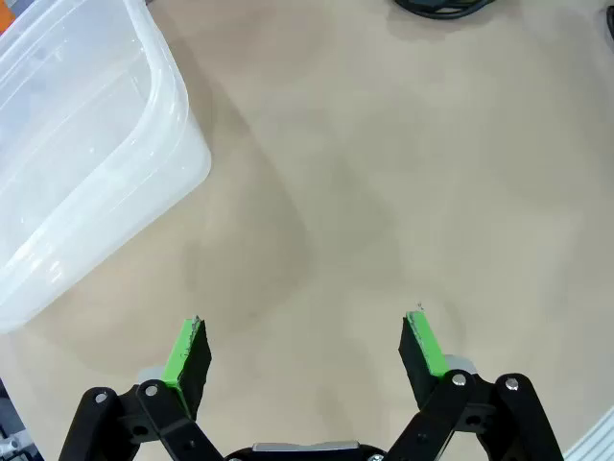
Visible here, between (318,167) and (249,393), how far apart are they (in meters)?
0.174

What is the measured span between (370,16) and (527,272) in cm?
24.6

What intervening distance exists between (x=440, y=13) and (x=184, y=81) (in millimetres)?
234

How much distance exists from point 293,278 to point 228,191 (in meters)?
0.080

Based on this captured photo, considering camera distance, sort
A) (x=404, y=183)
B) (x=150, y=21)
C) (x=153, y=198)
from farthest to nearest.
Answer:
(x=404, y=183) → (x=153, y=198) → (x=150, y=21)

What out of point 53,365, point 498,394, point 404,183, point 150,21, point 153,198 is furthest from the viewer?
point 53,365

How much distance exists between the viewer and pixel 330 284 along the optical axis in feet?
0.789

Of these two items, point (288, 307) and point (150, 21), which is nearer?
point (150, 21)

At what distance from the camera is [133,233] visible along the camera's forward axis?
0.833 ft

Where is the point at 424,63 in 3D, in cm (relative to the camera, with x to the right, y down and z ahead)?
(9.6, -14.1, 24.8)

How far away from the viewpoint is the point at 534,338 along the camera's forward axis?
21.8cm

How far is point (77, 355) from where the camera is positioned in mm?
259

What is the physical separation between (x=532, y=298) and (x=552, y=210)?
2.77 inches

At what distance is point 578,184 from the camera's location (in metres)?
0.223

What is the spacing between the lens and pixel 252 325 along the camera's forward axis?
244 millimetres

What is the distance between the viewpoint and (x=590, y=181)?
0.729ft

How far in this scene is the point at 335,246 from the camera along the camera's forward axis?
243 mm

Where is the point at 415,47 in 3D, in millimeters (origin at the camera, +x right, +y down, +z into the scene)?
(91, -157, 250)

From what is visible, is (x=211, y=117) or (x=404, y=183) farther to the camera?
(x=211, y=117)

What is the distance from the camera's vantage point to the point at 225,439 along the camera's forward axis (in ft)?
0.780

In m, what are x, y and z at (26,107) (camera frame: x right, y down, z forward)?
(-0.277, -0.129, 0.246)

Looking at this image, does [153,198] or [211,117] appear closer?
[153,198]

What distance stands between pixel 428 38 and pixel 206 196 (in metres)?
0.226
